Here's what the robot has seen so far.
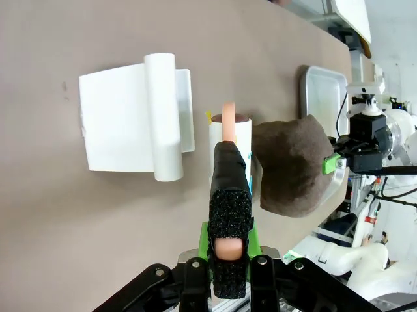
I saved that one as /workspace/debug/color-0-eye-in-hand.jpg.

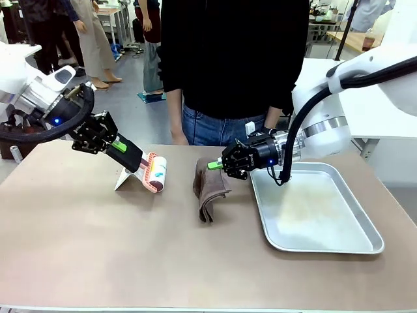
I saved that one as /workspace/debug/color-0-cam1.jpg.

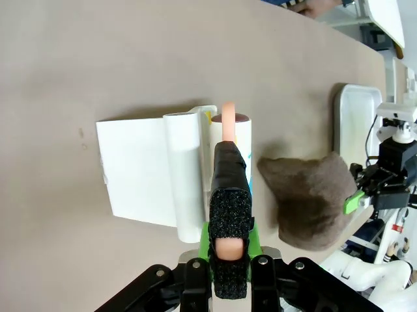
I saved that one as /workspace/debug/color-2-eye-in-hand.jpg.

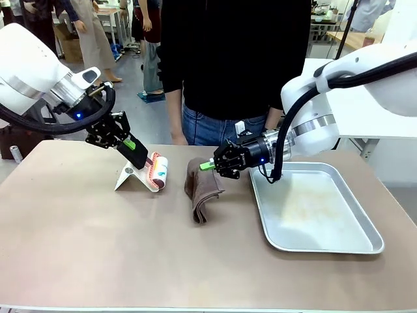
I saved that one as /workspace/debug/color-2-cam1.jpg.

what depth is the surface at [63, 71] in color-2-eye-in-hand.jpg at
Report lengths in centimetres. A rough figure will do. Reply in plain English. The camera depth at the surface at [63, 71] in color-2-eye-in-hand.jpg is 19 cm.
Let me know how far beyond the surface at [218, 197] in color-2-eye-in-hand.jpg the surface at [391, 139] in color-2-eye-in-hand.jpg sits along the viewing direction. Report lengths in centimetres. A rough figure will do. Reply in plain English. The surface at [391, 139] in color-2-eye-in-hand.jpg sits deeper in the scene than the surface at [218, 197] in color-2-eye-in-hand.jpg, by 20 cm.
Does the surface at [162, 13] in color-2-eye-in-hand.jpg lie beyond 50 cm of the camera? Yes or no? no
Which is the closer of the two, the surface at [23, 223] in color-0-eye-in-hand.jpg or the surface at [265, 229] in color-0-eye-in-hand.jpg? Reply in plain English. Weighing the surface at [23, 223] in color-0-eye-in-hand.jpg against the surface at [265, 229] in color-0-eye-in-hand.jpg for camera distance, the nearer is the surface at [23, 223] in color-0-eye-in-hand.jpg.
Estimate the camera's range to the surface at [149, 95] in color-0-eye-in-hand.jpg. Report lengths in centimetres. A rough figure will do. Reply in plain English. The depth of the surface at [149, 95] in color-0-eye-in-hand.jpg is 18 cm.
